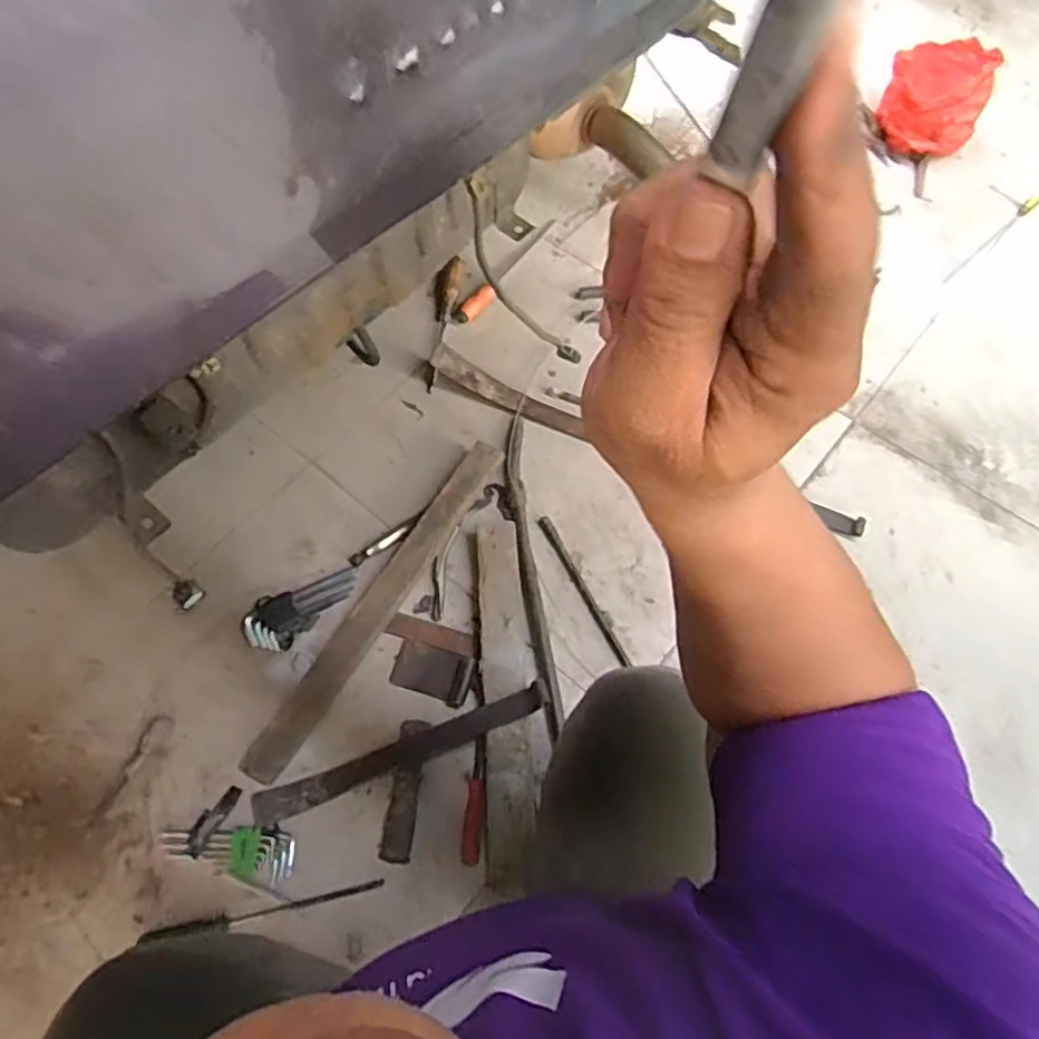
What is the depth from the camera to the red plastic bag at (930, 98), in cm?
134.7
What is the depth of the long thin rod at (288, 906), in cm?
83.0
